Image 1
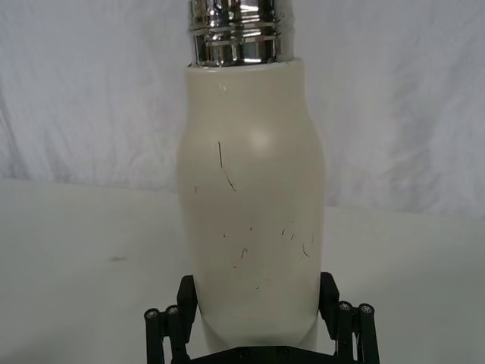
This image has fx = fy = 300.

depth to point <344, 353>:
13.3 centimetres
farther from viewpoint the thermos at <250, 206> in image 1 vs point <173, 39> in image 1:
Point <173, 39> in image 1
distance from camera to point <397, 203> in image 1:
45.6 centimetres
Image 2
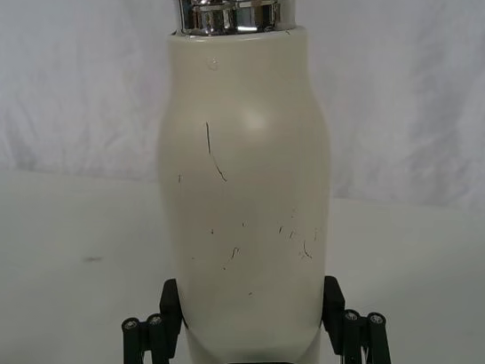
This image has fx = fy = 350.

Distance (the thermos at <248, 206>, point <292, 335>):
6.7 centimetres
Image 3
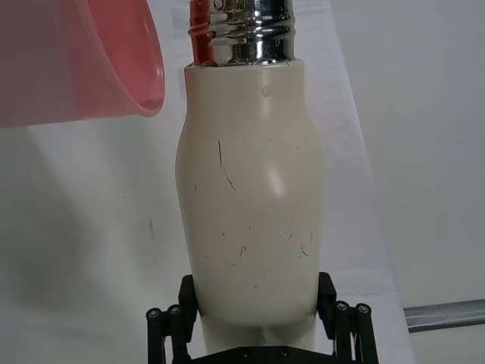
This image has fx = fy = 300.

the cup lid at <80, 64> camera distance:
9.3 centimetres
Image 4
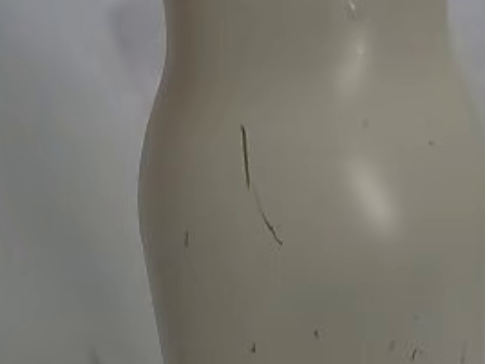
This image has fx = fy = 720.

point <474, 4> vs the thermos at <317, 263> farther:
Point <474, 4>
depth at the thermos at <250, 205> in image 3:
11.7 centimetres
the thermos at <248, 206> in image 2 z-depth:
11.8 centimetres
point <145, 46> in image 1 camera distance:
45.4 centimetres
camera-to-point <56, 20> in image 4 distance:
48.6 centimetres
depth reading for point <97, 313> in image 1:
27.0 centimetres
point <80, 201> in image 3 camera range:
20.0 centimetres
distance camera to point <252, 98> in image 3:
10.5 centimetres
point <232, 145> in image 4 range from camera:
11.5 centimetres
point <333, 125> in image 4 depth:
11.1 centimetres
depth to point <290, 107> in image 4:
11.2 centimetres
